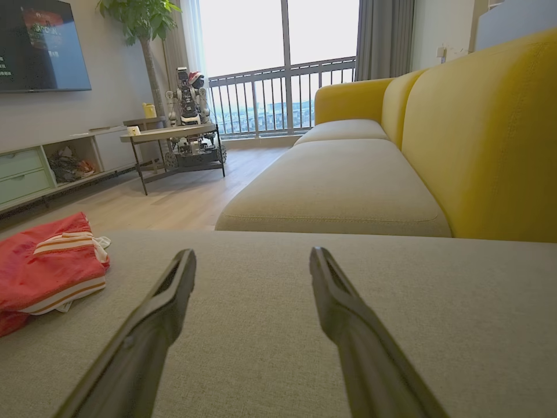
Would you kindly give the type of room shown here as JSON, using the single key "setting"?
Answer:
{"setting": "living room"}
What's the range from the camera to pixel x=225, y=200? Give it in metres. Tell me briefly.
Answer:
1.93 m.
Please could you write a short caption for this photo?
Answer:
A gripper reaches over a sofa in a bright room with a balcony beyond the window.
Estimate the depth separation of pixel x=118, y=200 relative to the jersey at x=10, y=279. Give it in metres. Tell me briefly.
Answer:
Depth difference is 1.87 m.
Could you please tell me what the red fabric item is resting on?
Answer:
The sofa's grey seat
camera distance: the coffee table at x=174, y=132 less than pixel x=382, y=251? Answer yes or no.
Answer:
no
